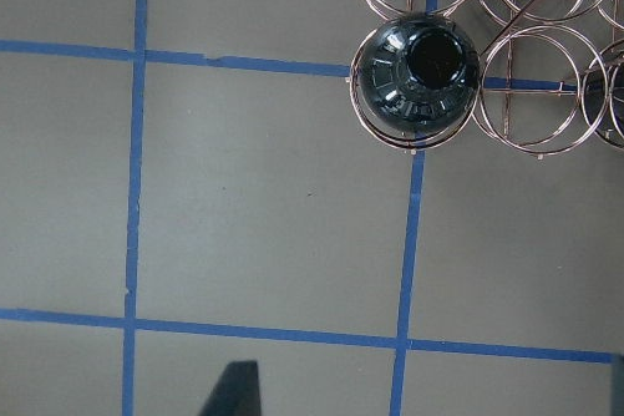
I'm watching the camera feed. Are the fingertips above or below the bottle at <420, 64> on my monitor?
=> In the image, the fingertips are below the bottle at <420, 64>.
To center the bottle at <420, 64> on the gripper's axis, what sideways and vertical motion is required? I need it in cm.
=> It's 0.1 centimeters to the right and 9.0 centimeters up in the gripper's frame.
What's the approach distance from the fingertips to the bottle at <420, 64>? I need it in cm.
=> The bottle at <420, 64> is 8.8 centimeters ahead.
